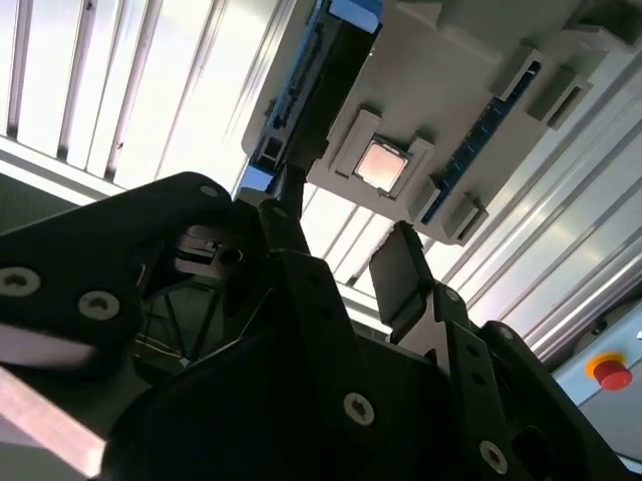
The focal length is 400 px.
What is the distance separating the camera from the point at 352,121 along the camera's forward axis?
299 millimetres

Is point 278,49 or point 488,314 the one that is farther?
point 488,314

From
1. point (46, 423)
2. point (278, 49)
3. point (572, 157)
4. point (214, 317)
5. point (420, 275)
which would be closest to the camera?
point (46, 423)

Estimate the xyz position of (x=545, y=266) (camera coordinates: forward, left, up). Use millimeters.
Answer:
(378, -216, -26)

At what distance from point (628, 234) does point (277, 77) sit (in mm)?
339

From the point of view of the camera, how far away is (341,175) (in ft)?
1.03

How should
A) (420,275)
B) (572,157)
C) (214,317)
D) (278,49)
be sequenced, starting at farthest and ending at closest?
(214,317) → (572,157) → (278,49) → (420,275)

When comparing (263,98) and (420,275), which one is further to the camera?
(263,98)

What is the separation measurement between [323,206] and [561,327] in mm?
288

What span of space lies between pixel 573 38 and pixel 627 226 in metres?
0.19

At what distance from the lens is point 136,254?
7.8cm

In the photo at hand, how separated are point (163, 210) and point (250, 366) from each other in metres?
0.04

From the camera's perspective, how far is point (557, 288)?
39.1 centimetres

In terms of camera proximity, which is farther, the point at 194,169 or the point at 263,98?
the point at 194,169

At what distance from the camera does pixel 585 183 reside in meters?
0.33

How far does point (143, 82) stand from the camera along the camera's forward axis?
30.0 cm

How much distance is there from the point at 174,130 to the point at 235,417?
0.985ft

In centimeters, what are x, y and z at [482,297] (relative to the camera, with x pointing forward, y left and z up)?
(40.0, -16.4, -5.9)

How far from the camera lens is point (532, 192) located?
33.9cm

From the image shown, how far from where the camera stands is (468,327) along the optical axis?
4.21 inches

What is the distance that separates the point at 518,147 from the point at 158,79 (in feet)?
0.92

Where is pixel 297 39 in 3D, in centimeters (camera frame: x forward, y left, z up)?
(27.3, 1.5, 13.7)

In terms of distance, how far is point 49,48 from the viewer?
0.946 feet
